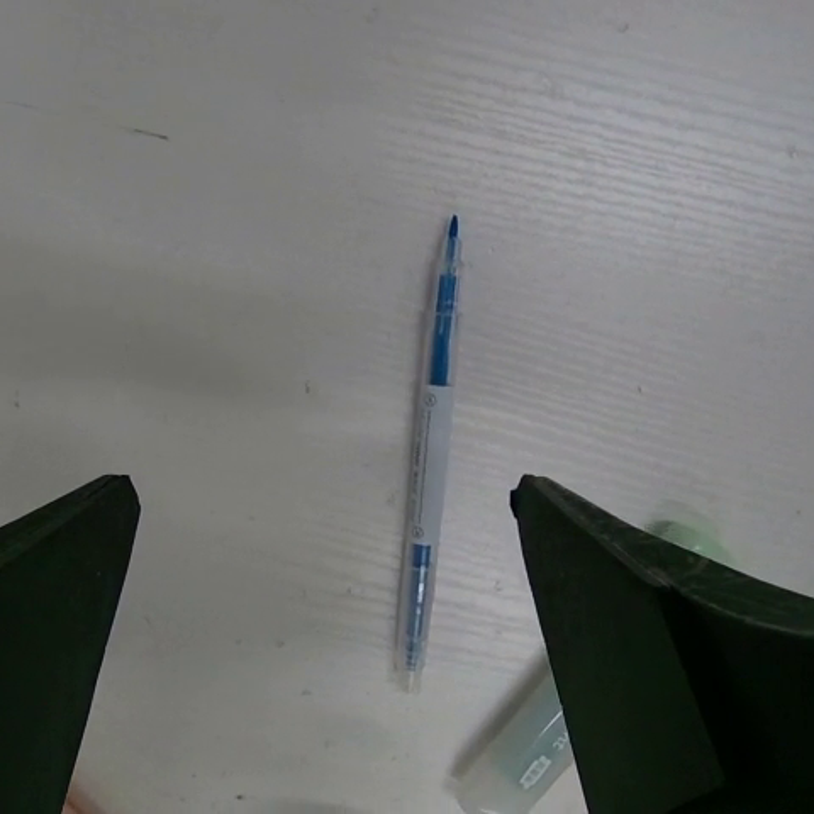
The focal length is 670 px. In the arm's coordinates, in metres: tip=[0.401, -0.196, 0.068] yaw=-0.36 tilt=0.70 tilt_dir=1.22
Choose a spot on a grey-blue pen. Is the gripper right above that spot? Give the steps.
Grey-blue pen: pixel (434, 402)
Spot straight below the gripper: (332, 440)
Offset right in the picture ≈ 0.030 m
Offset up in the picture ≈ 0.011 m
Picture right, in the arm's axes = (cos(yaw), sin(yaw)) = (cos(-0.36), sin(-0.36)) = (0.936, -0.352)
Picture up, in the arm's axes = (-sin(yaw), cos(yaw)) = (0.352, 0.936)
Move = offset right * picture right + offset up * picture up = 0.030 * (0.936, -0.352) + 0.011 * (0.352, 0.936) = (0.032, 0.000) m
New position = tip + move = (0.401, -0.196) + (0.032, 0.000) = (0.433, -0.196) m
Distance to move = sqrt(0.032^2 + 0.000^2) = 0.032 m
Lined up (within 0.02 m)? 0.032 >= 0.02, so no
